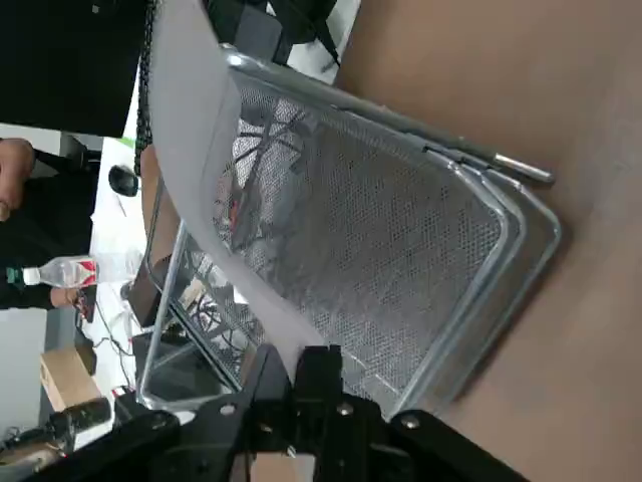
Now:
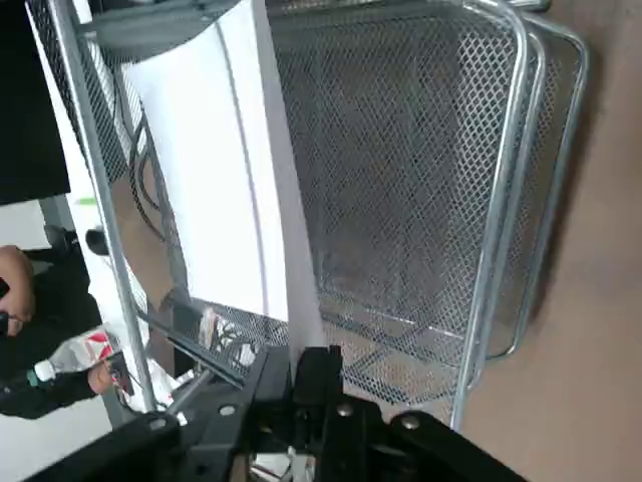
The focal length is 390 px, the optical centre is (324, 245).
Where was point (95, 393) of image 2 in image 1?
[54, 306]
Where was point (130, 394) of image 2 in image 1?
[88, 321]
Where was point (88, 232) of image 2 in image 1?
[113, 168]
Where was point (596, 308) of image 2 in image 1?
[504, 411]
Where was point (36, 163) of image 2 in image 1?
[104, 105]
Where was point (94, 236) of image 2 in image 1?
[118, 173]
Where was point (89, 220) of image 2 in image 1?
[120, 158]
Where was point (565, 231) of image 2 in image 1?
[504, 345]
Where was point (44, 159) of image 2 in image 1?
[112, 104]
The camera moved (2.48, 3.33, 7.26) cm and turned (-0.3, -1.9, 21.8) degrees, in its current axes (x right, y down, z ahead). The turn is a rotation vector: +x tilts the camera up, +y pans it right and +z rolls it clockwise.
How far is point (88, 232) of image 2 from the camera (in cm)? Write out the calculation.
In image 1: (113, 168)
Lens distortion: small
Without the rotation = (113, 168) rotated by (0.3, 1.9, -21.8) degrees = (116, 247)
Shift in x = 116 - 88 = 28 px
Pixels from centre = 116 - 324 = -208 px
Depth = (focal length * move right - pixels from centre * move ahead) / shift = (390 * 2.48 - (-208) * 7.26) / 28 = (967.2 - (-1510.08)) / 28 = 2477.28 / 28 = 88.5 cm
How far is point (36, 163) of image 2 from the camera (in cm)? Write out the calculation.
In image 1: (104, 105)
Lens distortion: small
Without the rotation = (104, 105) rotated by (0.3, 1.9, -21.8) degrees = (85, 193)
Shift in x = 85 - 36 = 49 px
Pixels from centre = 85 - 324 = -239 px
Depth = (focal length * move right - pixels from centre * move ahead) / shift = (390 * 2.48 - (-239) * 7.26) / 49 = (967.2 - (-1735.14)) / 49 = 2702.34 / 49 = 55.1 cm
